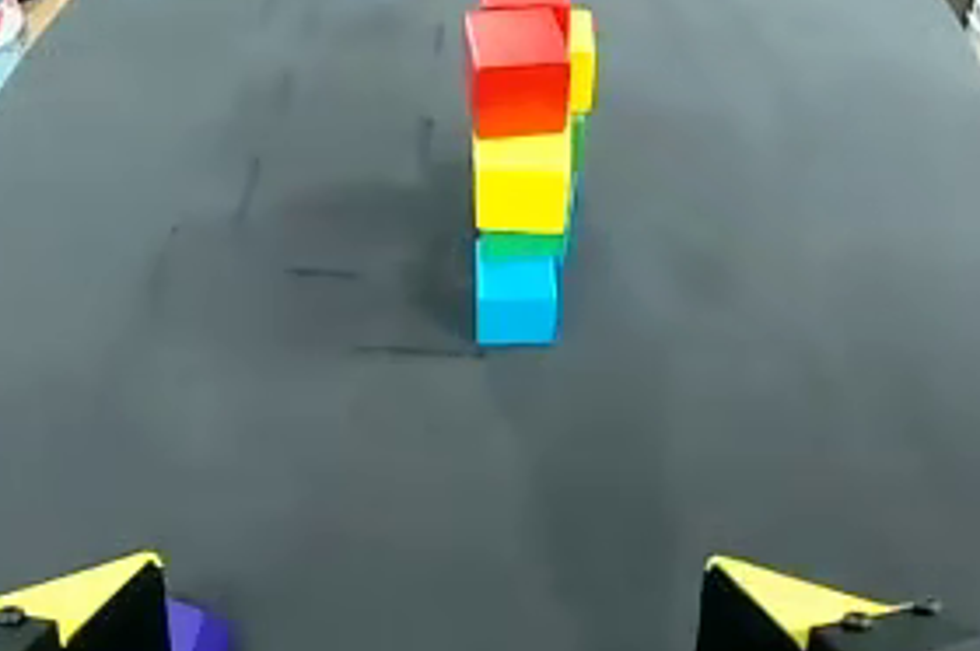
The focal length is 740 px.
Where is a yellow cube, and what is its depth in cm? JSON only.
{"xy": [523, 176], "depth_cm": 23.0}
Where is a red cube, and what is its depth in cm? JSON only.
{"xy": [516, 47], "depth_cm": 21.5}
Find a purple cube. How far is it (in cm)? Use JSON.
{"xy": [197, 635], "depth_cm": 20.4}
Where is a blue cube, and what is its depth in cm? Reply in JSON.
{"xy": [516, 285], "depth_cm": 27.2}
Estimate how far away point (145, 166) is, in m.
0.37
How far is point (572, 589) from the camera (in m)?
0.23
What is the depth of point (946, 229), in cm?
31.3
